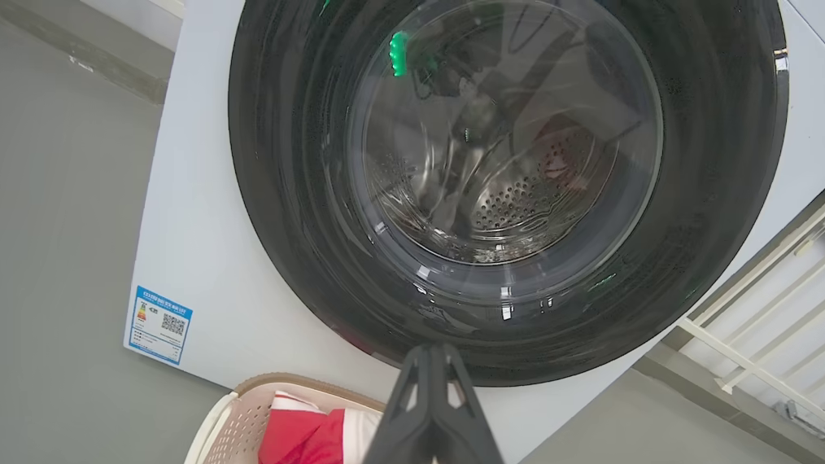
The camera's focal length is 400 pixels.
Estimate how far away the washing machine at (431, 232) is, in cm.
39.2
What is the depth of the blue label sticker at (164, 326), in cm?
45.7
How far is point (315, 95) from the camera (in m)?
0.303
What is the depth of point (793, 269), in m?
1.067
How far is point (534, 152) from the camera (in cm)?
37.8
